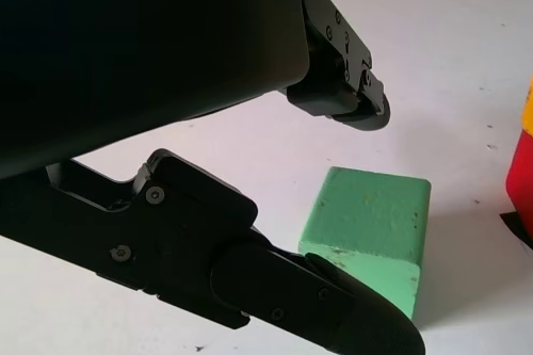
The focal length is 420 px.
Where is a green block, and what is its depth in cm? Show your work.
Pixel: (369, 241)
Edge pixels: (303, 232), (423, 249)
Apparent span = √((423 − 303)² + (249 − 232)²) = 121 px
Physical span ≈ 4.5 cm
Depth = focal length × physical span / apparent span = 420 × 4.5 / 121 = 15.6 cm
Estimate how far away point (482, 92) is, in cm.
31.5
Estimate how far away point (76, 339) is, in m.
0.192
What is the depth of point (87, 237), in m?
0.077
